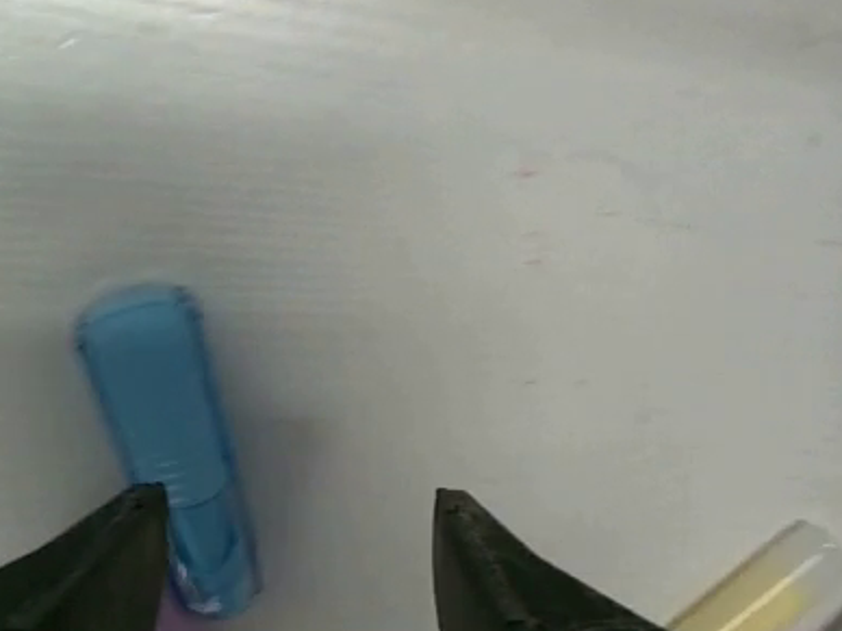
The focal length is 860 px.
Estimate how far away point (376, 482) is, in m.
0.217
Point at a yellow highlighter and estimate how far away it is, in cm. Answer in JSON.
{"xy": [764, 610], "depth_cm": 25.5}
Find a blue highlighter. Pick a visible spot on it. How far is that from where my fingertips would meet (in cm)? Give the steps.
Where the fingertips would meet: at (296, 507), depth ≈ 14.9 cm
Blue highlighter: at (142, 348), depth ≈ 17.8 cm
Ahead = object depth − fingertip depth = 17.8 − 14.9 = 2.9 cm
Right of the fingertips ≈ -3.3 cm
Down from the fingertips ≈ -3.0 cm
Total distance = √(ahead² + right² + down²) = √(2.9² + (-3.3)² + (-3.0)²) = 5.3 cm
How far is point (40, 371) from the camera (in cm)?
18.5
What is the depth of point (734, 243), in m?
0.216
